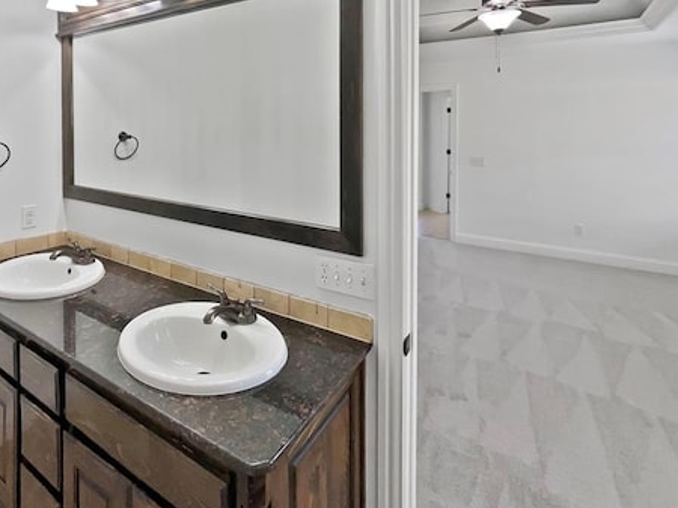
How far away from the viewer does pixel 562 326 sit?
404 centimetres

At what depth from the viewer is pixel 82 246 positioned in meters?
2.36

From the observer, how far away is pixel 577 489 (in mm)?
2137

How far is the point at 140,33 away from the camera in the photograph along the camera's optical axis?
199cm

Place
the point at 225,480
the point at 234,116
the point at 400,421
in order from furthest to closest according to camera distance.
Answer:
1. the point at 234,116
2. the point at 400,421
3. the point at 225,480

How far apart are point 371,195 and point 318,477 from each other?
0.76 m

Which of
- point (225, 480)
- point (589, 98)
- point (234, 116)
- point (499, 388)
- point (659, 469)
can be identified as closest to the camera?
point (225, 480)

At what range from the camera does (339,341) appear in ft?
4.77

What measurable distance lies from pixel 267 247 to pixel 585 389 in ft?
7.55

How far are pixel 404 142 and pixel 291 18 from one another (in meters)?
0.57

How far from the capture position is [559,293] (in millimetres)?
4921

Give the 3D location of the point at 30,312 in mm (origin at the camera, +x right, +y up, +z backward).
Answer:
(-1055, -201, -1563)

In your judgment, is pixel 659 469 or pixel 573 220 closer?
pixel 659 469

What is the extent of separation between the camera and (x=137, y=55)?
201 cm

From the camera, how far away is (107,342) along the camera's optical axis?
1379mm

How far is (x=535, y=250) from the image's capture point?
6.50m

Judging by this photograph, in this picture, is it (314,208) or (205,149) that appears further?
(205,149)

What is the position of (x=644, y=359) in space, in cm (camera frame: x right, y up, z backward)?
(202, -71, -347)

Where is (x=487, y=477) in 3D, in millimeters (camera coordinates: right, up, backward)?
(637, -974, -2178)

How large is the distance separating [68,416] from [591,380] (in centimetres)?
294

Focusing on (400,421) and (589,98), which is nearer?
(400,421)

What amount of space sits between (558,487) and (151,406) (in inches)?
72.3

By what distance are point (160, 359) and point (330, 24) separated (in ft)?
3.69
